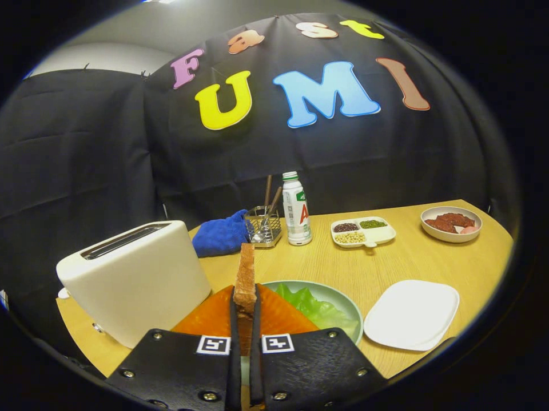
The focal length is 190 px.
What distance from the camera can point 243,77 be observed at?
62.4cm

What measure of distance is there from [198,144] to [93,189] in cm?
60.7

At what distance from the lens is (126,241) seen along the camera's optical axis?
189 millimetres

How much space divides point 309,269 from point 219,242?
245 mm

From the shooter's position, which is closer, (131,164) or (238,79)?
(238,79)

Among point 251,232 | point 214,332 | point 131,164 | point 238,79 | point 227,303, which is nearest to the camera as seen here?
point 214,332

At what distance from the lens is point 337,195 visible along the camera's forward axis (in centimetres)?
64.8

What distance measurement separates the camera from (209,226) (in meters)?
0.516

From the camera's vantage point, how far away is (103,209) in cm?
64.2

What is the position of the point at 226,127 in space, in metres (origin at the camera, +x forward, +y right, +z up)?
(0.708, -0.191, 0.384)

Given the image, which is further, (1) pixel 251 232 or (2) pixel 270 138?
(2) pixel 270 138

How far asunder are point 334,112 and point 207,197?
67.9 centimetres

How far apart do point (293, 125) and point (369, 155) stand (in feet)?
0.955

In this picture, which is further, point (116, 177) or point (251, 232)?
point (116, 177)

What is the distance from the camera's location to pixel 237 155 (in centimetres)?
72.8

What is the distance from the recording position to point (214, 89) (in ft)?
2.239

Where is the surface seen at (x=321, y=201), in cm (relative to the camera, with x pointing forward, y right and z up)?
(67.4, 17.2, 1.9)

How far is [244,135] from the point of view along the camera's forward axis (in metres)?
0.695

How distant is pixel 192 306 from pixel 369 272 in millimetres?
310

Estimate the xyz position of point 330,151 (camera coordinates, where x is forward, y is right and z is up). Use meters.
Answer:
(0.608, 0.198, 0.213)

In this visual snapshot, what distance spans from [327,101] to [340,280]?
0.624m

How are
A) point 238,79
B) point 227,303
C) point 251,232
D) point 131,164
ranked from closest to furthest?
1. point 227,303
2. point 251,232
3. point 238,79
4. point 131,164

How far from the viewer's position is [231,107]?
0.677 metres
